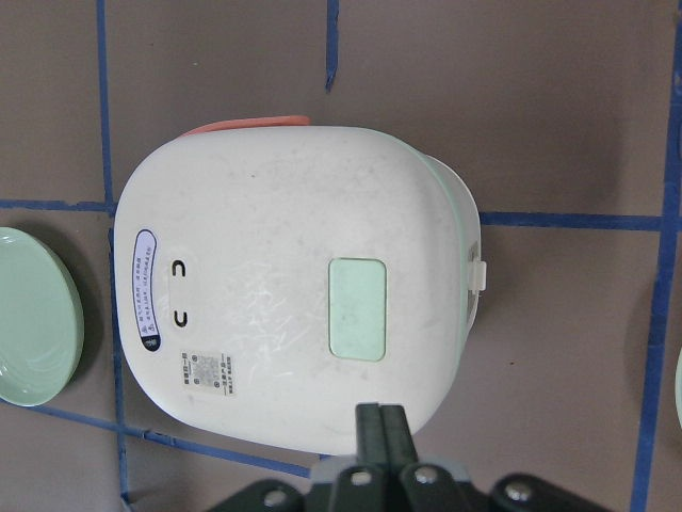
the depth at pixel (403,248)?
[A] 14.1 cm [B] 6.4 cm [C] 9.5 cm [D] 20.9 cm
[D]
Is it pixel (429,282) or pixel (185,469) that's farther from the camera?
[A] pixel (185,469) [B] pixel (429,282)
[A]
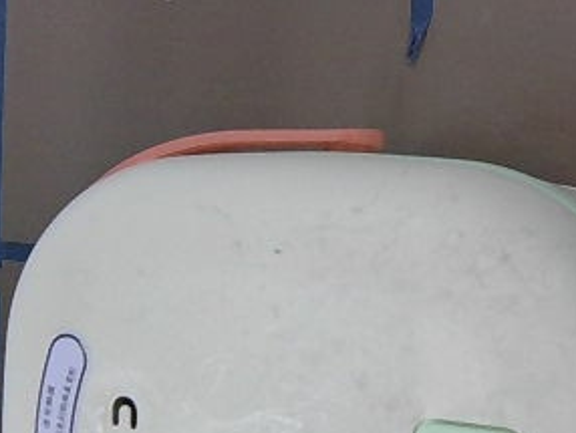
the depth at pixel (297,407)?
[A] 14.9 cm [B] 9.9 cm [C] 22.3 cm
[C]
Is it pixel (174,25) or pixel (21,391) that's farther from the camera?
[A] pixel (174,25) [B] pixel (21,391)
[A]
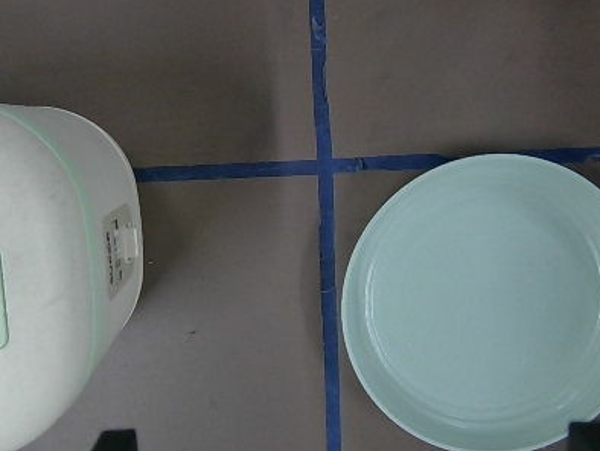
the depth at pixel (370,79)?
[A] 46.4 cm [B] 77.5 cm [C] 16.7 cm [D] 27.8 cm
[A]
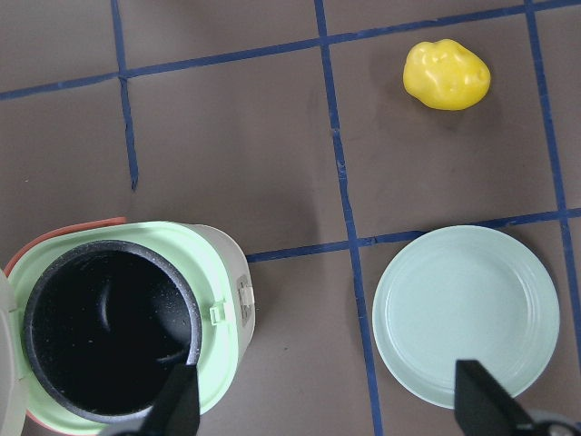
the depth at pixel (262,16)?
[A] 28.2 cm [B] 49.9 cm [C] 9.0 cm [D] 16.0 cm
[B]
